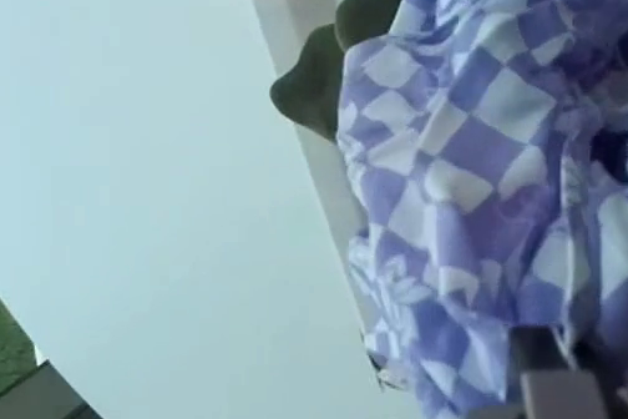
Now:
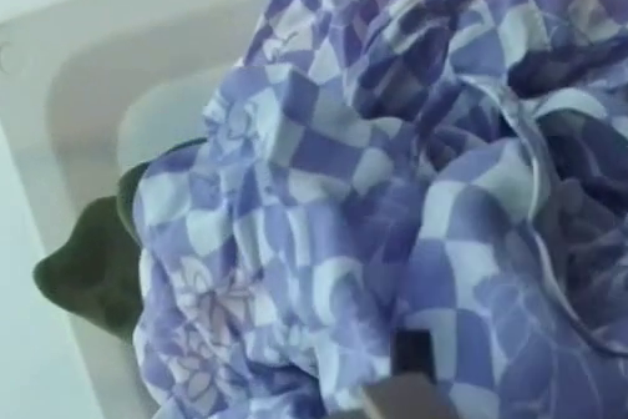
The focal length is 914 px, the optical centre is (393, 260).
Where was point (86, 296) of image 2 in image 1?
[311, 108]
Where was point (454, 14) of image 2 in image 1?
out of view
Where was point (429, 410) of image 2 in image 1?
on the gripper
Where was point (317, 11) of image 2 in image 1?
out of view
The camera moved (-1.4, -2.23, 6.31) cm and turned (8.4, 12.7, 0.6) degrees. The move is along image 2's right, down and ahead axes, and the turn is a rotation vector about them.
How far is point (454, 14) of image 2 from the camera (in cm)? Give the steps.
Same point in image 1: out of view, so can't triangulate
Depth by eye ≈ 25.8 cm
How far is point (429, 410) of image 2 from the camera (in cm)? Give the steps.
Same point in image 1: it moves with the camera, so can't triangulate
Depth by eye ≈ 12.3 cm
